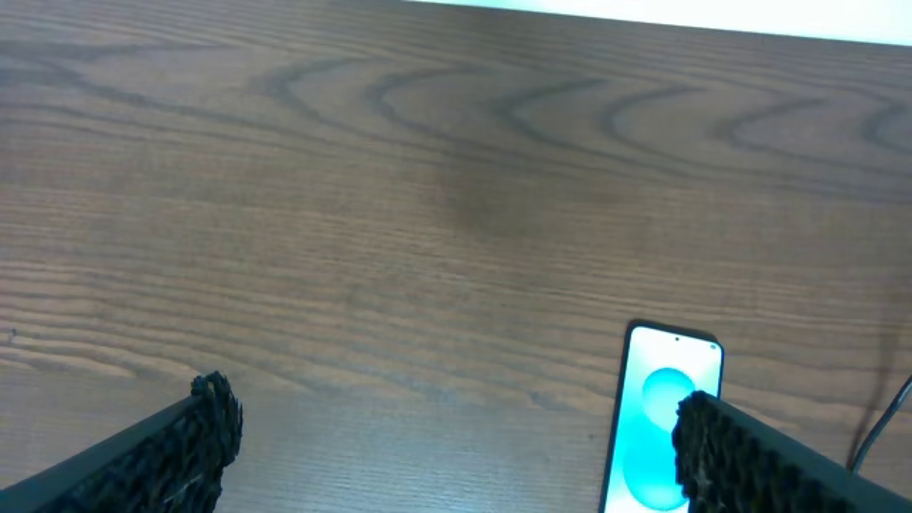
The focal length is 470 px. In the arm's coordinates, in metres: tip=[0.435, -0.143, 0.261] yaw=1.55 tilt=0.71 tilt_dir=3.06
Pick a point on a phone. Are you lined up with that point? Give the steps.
Phone: pixel (673, 358)
Spot straight below the gripper: (438, 386)
Offset right in the image: about 0.180 m
Offset up in the image: about 0.023 m
Image right, in the arm's axes = (cos(yaw), sin(yaw)) = (cos(1.55), sin(1.55)) = (0.021, 1.000)
Image up, in the arm's axes = (-sin(yaw), cos(yaw)) = (-1.000, 0.021)
Move = offset right * image right + offset up * image up = 0.180 * (0.021, 1.000) + 0.023 * (-1.000, 0.021) = (-0.019, 0.180) m
New position = tip + move = (0.435, -0.143) + (-0.019, 0.180) = (0.416, 0.037) m
Distance to move = sqrt((-0.019)^2 + 0.180^2) = 0.181 m
Lined up (within 0.02 m)? 0.181 >= 0.02, so no
